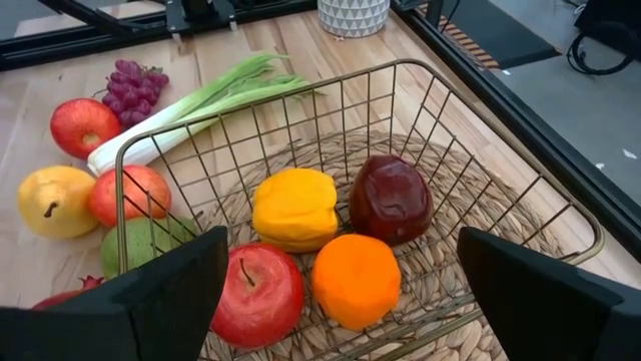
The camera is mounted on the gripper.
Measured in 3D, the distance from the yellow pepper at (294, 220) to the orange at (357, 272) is 6.9 centimetres.
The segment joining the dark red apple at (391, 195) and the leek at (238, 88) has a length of 28.5 centimetres.
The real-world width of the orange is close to 7.1 centimetres.
